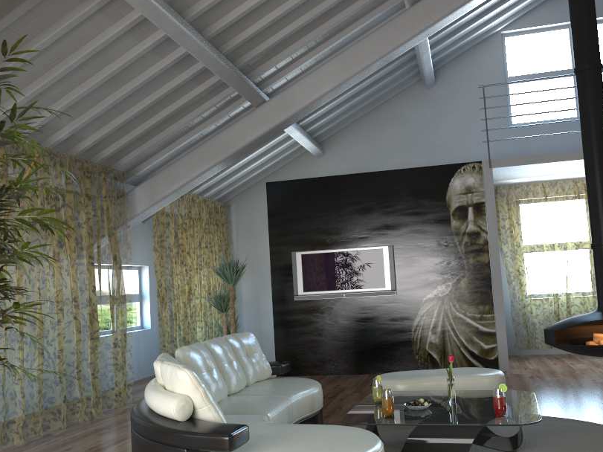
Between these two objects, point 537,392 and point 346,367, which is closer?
point 537,392

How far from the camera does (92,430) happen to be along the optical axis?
228 inches

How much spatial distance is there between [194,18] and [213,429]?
371 centimetres

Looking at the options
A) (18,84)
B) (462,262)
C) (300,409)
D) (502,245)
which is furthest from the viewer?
(502,245)

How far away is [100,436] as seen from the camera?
552 cm

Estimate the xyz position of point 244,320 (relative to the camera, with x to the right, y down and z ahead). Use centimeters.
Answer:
(-91, 152, 1062)

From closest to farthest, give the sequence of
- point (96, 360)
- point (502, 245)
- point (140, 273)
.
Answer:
point (140, 273) < point (96, 360) < point (502, 245)

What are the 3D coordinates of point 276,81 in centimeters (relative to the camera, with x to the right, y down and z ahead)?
(-28, -165, 755)

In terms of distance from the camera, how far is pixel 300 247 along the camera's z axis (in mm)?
8768

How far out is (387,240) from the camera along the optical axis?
850 centimetres

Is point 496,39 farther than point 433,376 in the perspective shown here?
Yes

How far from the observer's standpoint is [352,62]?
7138 millimetres

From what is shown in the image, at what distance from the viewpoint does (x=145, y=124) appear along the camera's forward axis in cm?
693

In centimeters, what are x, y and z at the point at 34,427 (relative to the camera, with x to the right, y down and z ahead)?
(-348, 263, 854)

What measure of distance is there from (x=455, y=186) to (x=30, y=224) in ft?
19.8

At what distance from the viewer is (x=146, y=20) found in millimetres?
5336

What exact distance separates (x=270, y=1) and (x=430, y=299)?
4203 millimetres

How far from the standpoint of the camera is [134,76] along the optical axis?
601cm

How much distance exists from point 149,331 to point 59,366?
3.33 m

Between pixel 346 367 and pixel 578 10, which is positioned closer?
pixel 578 10

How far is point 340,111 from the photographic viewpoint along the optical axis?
32.4 feet

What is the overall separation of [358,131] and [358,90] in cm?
110

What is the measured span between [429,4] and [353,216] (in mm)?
2839
